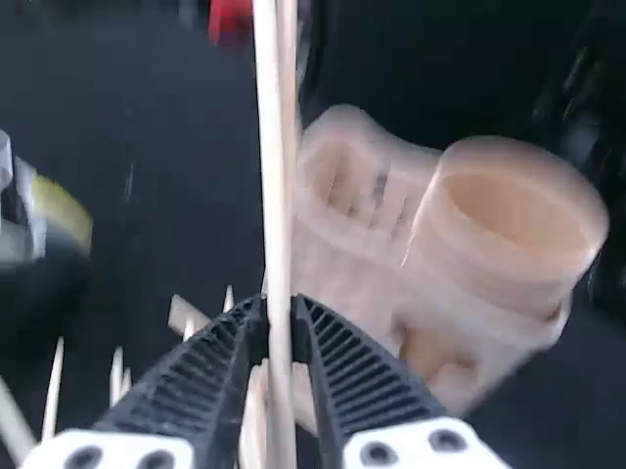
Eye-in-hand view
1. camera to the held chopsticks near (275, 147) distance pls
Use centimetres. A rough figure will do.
12 centimetres
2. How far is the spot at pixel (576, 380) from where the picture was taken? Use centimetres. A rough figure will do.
36 centimetres
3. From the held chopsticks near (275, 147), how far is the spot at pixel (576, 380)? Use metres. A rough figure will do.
0.35 metres
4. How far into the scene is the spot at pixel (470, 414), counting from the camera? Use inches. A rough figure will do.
13 inches
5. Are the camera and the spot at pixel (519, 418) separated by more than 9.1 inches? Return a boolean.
true
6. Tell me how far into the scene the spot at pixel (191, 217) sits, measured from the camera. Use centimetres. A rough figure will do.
39 centimetres
